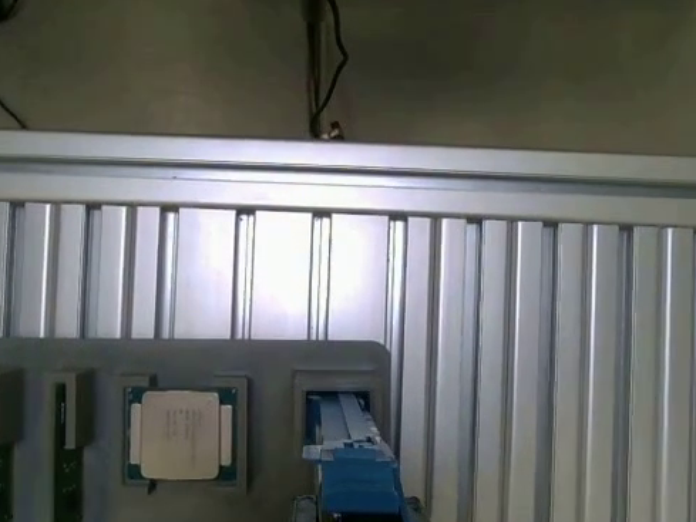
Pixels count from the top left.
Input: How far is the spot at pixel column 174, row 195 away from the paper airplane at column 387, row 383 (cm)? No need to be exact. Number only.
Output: Can't see any paper airplane.
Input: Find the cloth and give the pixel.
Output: Not found.
Input: Estimate depth: the small square silver chip. Answer in cm. No need to be exact. Number only.
Output: 26
Input: At which pixel can you see a ribbed aluminium table, and how far away, in cm?
Output: column 542, row 319, 30 cm
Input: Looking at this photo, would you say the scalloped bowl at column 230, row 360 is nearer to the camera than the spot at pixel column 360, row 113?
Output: Not in frame.
